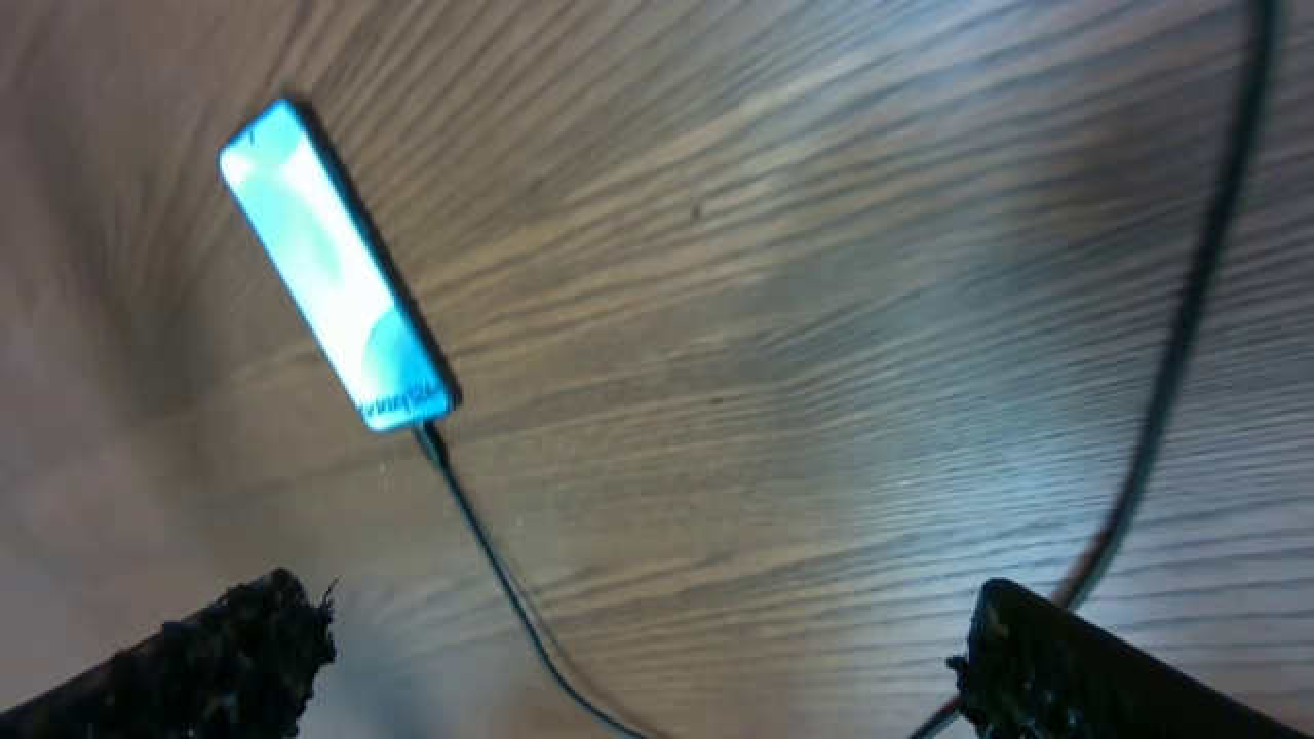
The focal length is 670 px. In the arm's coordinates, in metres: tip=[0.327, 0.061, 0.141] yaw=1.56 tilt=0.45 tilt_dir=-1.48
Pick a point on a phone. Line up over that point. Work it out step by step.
Phone: at (280, 167)
Where the gripper would land: (854, 284)
Offset right in the picture ≈ -0.259 m
Offset up in the picture ≈ 0.018 m
Picture right, in the arm's axes = (cos(yaw), sin(yaw)) = (cos(1.56), sin(1.56)) = (0.011, 1.000)
Picture up, in the arm's axes = (-sin(yaw), cos(yaw)) = (-1.000, 0.011)
Move = offset right × picture right + offset up × picture up = -0.259 × (0.011, 1.000) + 0.018 × (-1.000, 0.011) = (-0.021, -0.259) m
Goal = tip + move = (0.327, 0.061) + (-0.021, -0.259) = (0.306, -0.198) m
Length of the move = √((-0.021)² + (-0.259)²) = 0.260 m
Lined up before moving (within 0.02 m)? 0.260 ≥ 0.02, so no
